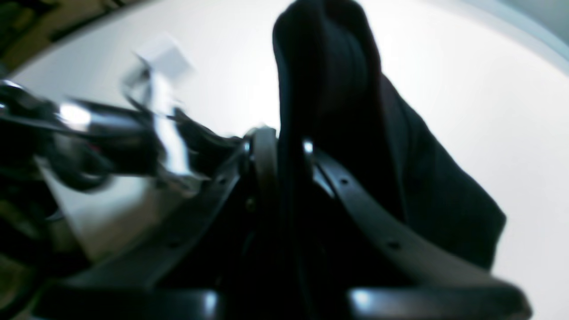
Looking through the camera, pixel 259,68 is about 36 centimetres away.
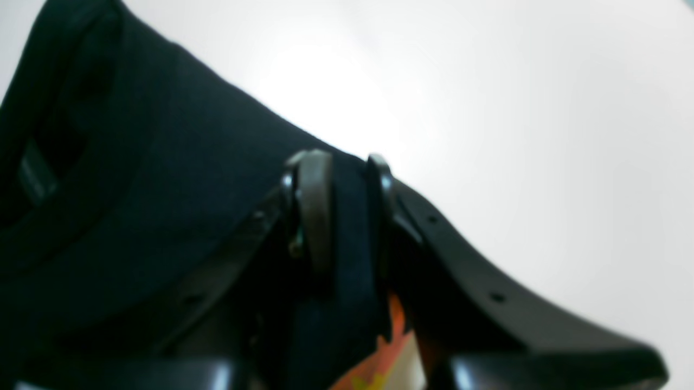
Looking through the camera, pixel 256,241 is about 8 centimetres away.
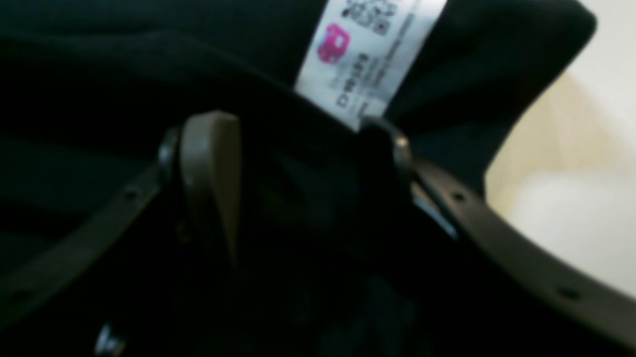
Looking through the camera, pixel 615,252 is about 12 centimetres away.
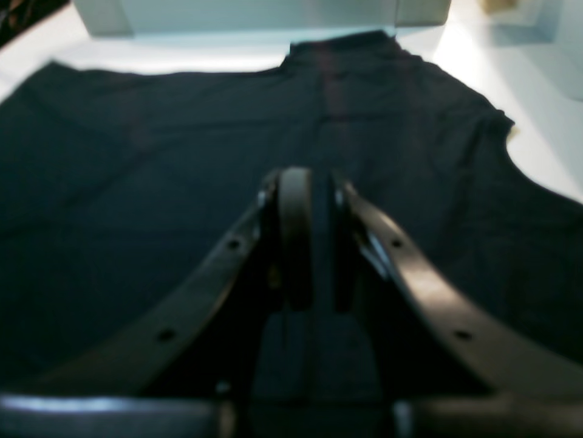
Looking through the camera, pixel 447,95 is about 47 centimetres away.
